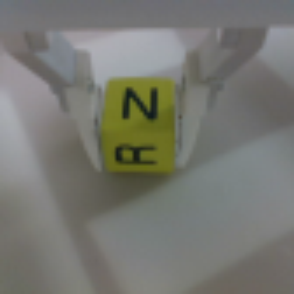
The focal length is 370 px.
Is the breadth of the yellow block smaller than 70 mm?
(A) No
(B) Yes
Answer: B
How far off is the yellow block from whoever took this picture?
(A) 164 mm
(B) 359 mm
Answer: A
